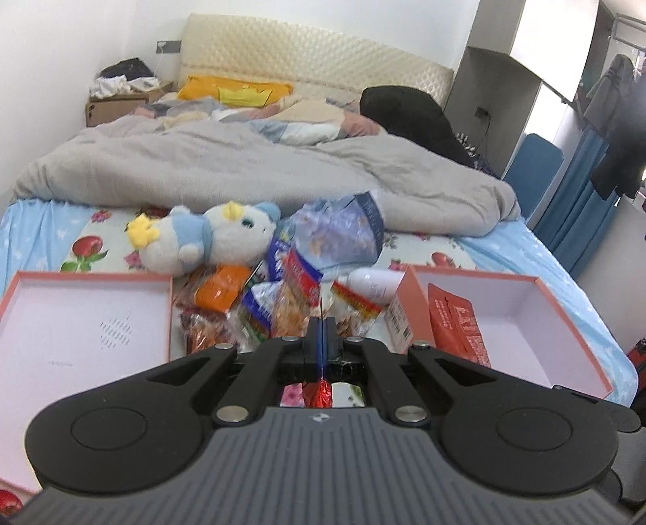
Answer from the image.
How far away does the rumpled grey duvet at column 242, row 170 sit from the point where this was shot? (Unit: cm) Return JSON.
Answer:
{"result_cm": 66}
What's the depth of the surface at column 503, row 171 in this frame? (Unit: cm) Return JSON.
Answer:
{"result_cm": 182}
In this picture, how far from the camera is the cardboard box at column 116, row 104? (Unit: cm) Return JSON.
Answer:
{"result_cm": 122}
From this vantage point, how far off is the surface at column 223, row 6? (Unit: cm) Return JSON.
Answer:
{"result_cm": 134}
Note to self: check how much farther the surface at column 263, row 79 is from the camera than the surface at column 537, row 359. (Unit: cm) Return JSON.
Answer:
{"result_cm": 114}
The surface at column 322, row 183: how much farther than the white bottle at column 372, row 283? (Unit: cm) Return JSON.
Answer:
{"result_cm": 17}
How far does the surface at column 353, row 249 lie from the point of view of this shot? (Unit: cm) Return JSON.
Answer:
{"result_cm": 55}
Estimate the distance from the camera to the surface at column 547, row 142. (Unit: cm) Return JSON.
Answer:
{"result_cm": 143}
